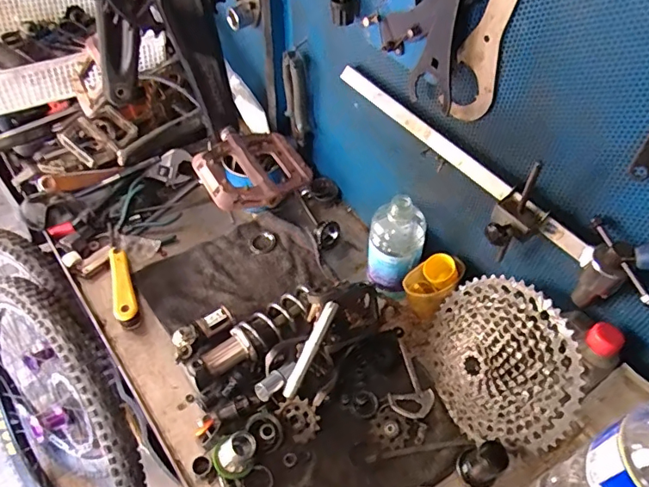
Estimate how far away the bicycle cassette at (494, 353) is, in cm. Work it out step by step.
Edge pixels: (509, 277), (509, 448)
True span ≈ 19.5 cm
Apparent span = 448 - 277 = 171 px
Focal length ≈ 490 px
Depth = focal length * true span / apparent span = 490 * 19.5 / 171 = 55.9 cm
